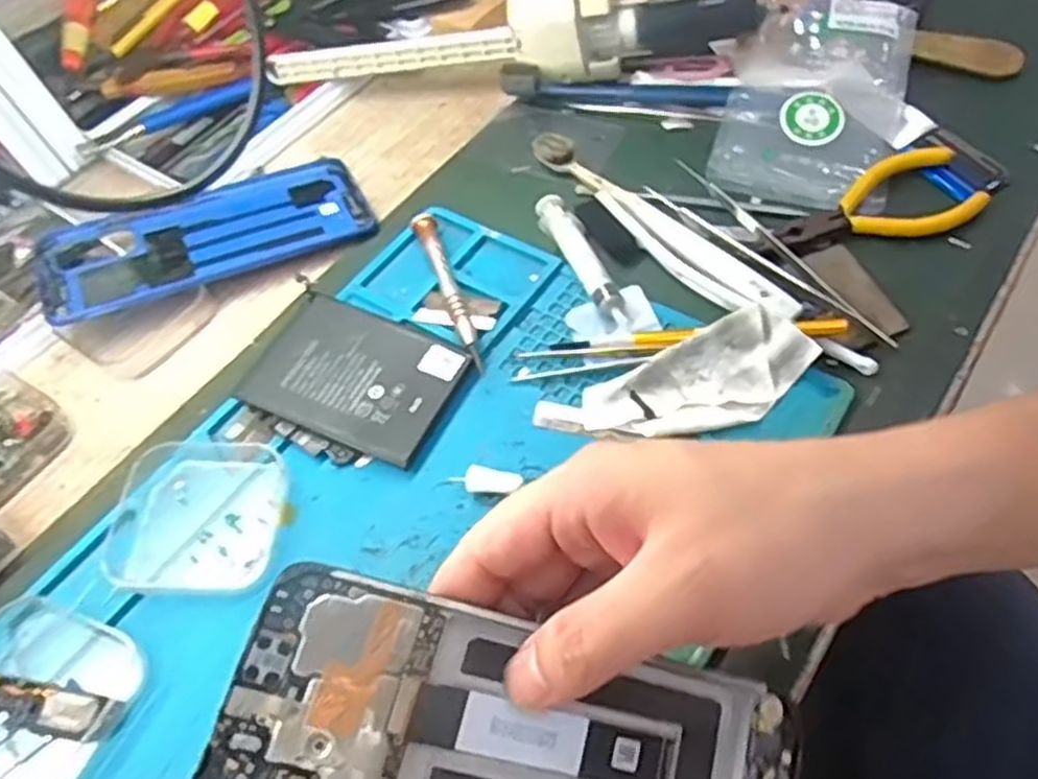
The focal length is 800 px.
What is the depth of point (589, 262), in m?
0.398
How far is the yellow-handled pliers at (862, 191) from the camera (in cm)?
40.7
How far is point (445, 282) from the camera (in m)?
0.394
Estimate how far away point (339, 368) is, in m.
0.364
